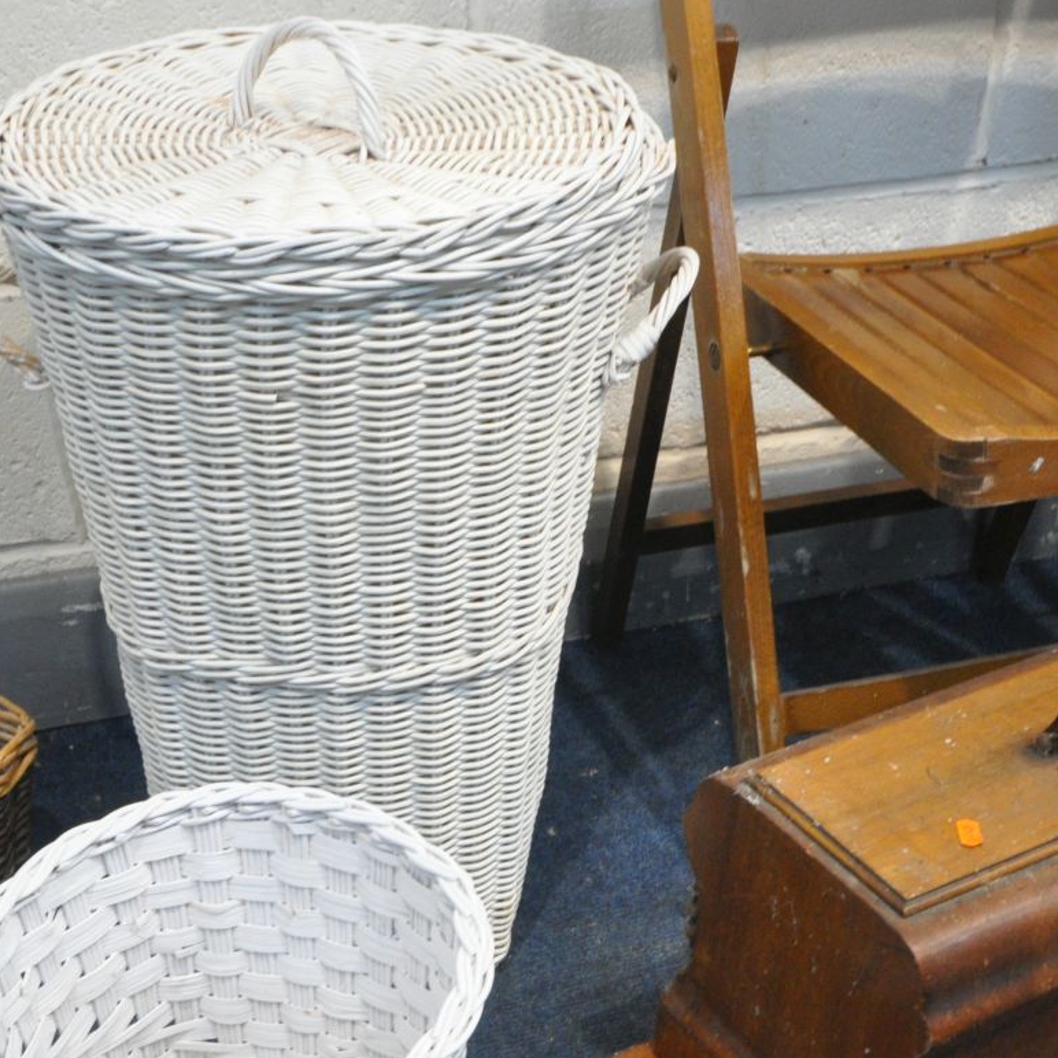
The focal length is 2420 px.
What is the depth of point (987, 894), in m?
1.266
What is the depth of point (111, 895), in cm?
139.5
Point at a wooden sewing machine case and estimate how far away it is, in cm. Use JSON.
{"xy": [1032, 951], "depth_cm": 127.3}
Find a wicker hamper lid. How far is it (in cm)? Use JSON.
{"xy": [318, 154], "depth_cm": 134.5}
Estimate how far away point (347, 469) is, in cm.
131.5
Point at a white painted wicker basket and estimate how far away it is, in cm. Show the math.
Position in the image: (333, 392)
Opposite edges: (289, 21), (498, 949)
Apparent span = √((498 − 289)² + (949 − 21)²) = 951 px
Physical span ≈ 52.9 cm
Distance = focal length × physical span / apparent span = 2420 × 52.9 / 951 = 134.6 cm
